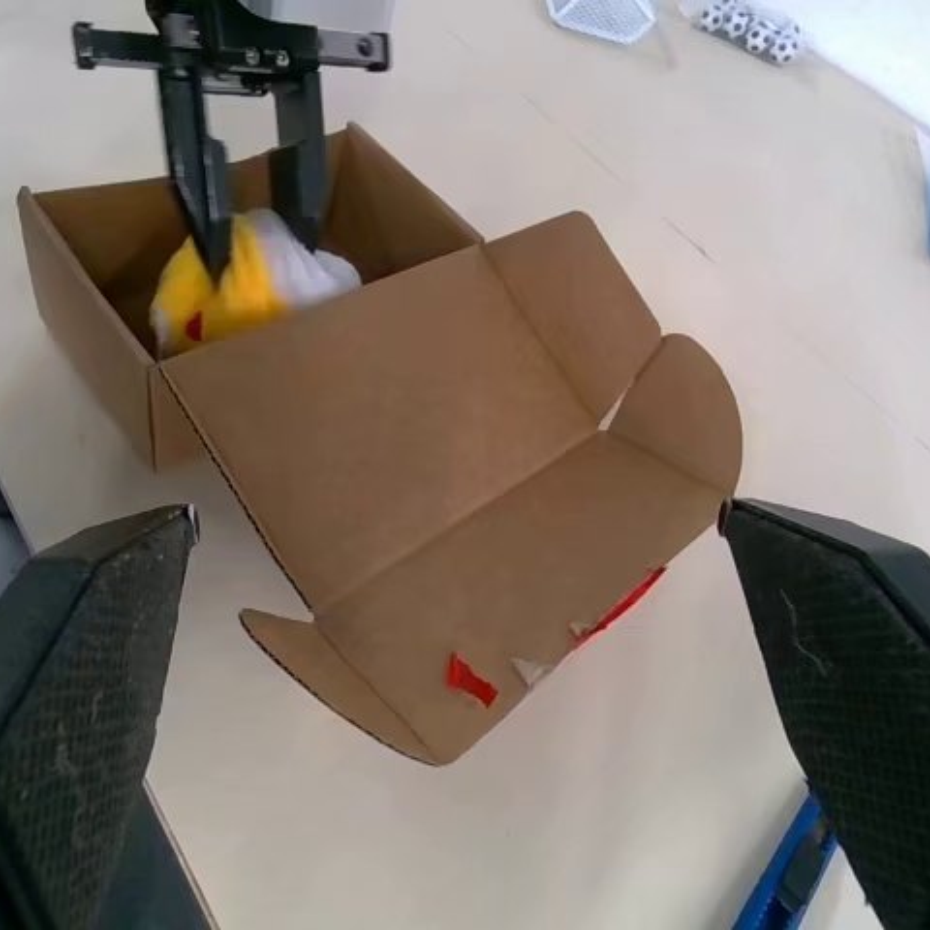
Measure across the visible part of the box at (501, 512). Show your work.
True size: about 14.5 cm
Edges: (310, 312), (606, 622)
Apparent size = sqrt((606 - 310)^2 + (622 - 312)^2) = 429 px
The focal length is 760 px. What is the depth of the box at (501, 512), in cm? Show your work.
Depth = focal length * true size / apparent size = 760 * 14.5 / 429 = 25.7 cm
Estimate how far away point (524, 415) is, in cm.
30.2
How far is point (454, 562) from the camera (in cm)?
26.4
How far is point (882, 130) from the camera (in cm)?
62.5
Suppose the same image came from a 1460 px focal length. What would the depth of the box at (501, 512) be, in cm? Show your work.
Depth = focal length * true size / apparent size = 1460 * 14.5 / 429 = 49.3 cm
